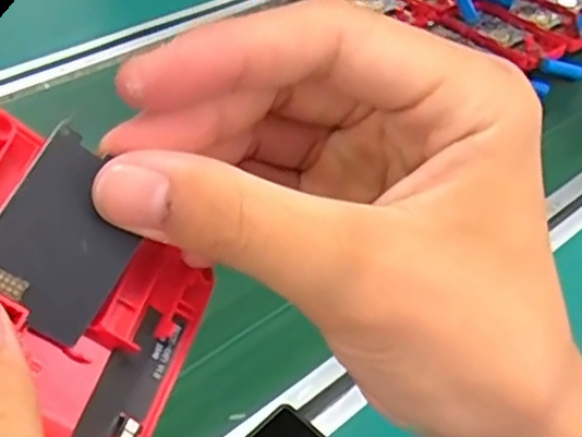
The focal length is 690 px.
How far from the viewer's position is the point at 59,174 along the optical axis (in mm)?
151

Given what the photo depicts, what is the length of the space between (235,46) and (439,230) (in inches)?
2.40

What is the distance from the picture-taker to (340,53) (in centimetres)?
15.5

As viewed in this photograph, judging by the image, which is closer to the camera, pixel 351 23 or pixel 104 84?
pixel 351 23

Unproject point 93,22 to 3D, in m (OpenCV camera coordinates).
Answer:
(-0.286, -0.284, 1.003)

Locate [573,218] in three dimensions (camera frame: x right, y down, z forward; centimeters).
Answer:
(22.8, 0.0, 56.2)

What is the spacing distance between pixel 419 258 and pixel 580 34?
0.670m

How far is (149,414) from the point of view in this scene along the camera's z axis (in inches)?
6.66

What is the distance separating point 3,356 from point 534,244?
0.121 metres

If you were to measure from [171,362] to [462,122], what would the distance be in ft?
0.303

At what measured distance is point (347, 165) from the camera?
19.6 centimetres

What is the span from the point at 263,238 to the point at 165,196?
0.023 meters

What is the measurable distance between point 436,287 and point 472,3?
0.708 meters

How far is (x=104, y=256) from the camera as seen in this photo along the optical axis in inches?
6.25

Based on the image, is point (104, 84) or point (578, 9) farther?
point (578, 9)

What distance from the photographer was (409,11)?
780mm

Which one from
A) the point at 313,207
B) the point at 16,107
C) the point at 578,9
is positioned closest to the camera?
the point at 313,207

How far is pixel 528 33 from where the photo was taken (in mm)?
750

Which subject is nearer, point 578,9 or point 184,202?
point 184,202

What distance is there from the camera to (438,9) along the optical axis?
78.6cm

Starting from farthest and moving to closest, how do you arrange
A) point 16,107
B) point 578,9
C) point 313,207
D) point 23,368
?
1. point 578,9
2. point 16,107
3. point 313,207
4. point 23,368

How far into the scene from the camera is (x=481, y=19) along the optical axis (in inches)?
30.42

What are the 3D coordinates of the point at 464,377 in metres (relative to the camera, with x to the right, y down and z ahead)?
(0.039, 0.036, 0.156)
